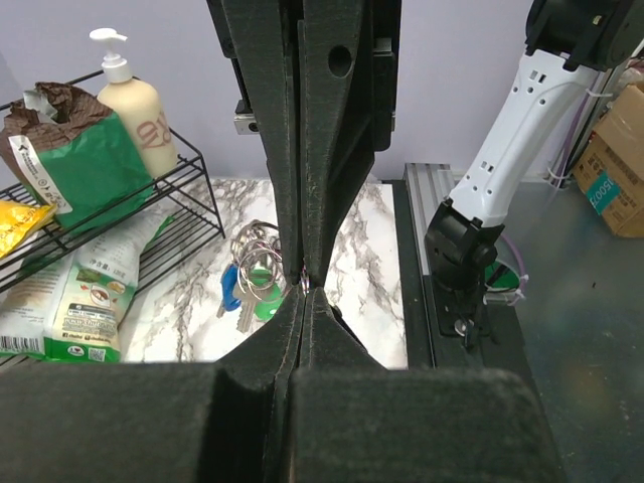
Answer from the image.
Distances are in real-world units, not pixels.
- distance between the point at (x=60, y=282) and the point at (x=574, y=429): 0.647 meters
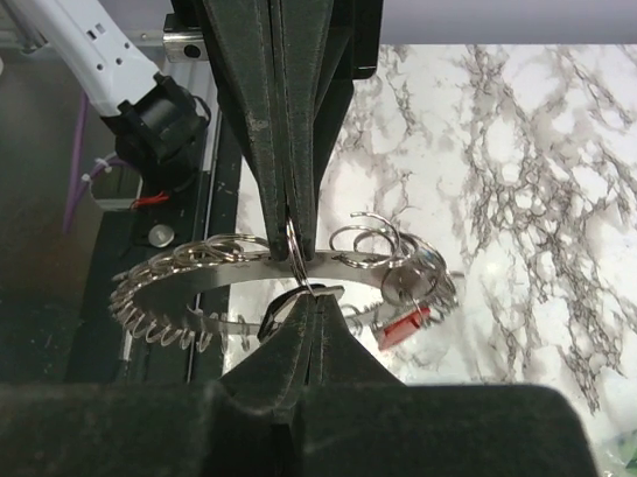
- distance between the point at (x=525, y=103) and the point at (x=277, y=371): 0.676 meters
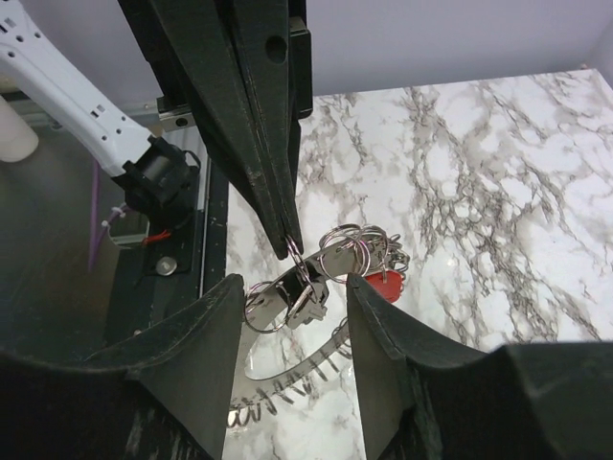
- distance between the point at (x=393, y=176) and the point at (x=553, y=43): 0.442 meters
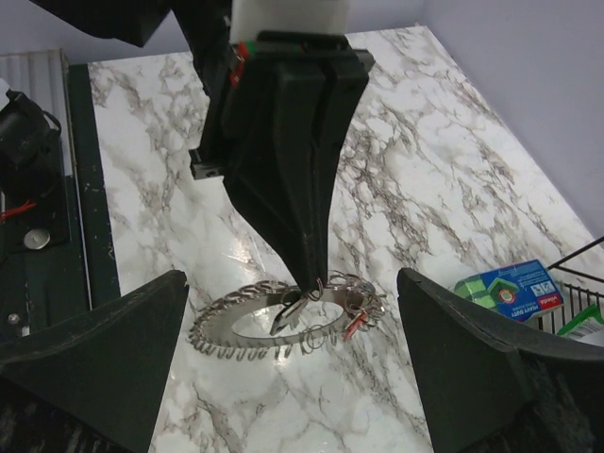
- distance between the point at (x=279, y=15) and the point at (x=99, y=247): 0.433 meters
